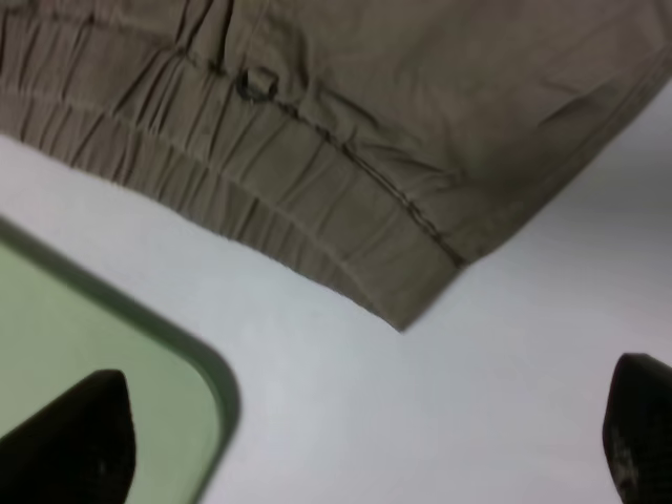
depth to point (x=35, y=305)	333 mm
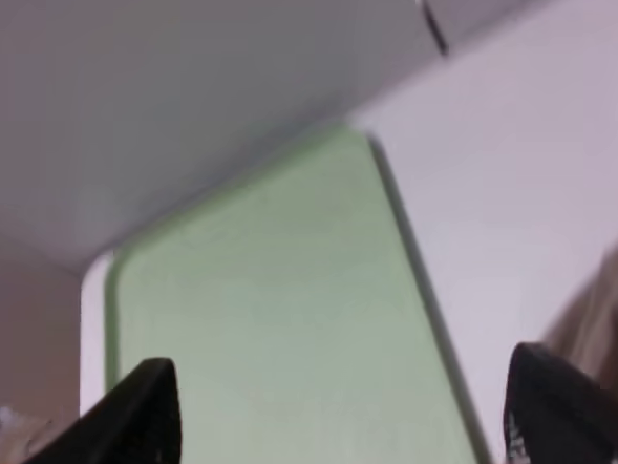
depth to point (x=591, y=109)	415 mm
